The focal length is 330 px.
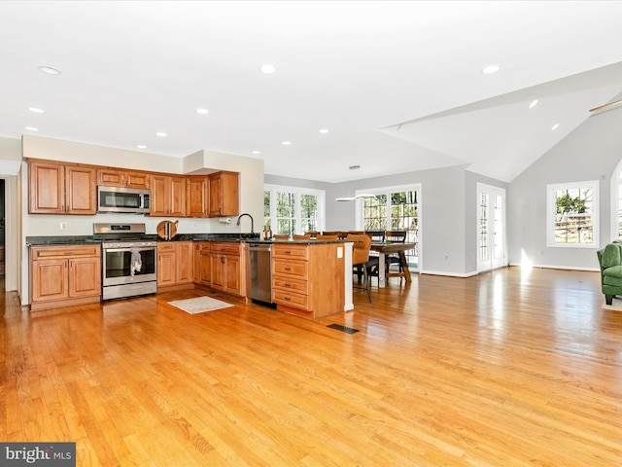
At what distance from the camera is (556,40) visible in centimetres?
234

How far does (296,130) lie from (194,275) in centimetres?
310

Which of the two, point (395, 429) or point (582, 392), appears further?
point (582, 392)

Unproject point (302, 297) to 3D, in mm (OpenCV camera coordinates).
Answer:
(-96, 743, 3877)

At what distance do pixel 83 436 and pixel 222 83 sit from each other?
2.77m

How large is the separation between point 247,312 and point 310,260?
115cm

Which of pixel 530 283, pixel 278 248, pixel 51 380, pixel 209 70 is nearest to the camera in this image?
pixel 51 380

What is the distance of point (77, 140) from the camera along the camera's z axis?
485 centimetres

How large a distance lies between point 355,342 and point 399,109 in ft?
8.44

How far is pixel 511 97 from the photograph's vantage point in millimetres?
4707

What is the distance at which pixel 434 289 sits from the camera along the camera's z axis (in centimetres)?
577

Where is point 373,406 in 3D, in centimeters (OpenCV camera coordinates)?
(37, 102, 197)

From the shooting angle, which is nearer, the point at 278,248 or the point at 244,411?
the point at 244,411

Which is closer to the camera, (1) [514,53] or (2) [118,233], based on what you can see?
(1) [514,53]

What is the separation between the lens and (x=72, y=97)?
3314mm

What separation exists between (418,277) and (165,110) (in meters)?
5.75

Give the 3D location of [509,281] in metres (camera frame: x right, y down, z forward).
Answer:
(3.96, 0.96, 6.61)

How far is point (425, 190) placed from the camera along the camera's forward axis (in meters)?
7.77

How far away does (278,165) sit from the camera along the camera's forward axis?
7.19 m

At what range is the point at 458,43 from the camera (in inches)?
93.5

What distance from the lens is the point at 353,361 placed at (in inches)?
104

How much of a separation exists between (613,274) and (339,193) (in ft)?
21.0

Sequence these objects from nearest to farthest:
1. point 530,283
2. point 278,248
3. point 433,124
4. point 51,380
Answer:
point 51,380 < point 278,248 < point 433,124 < point 530,283
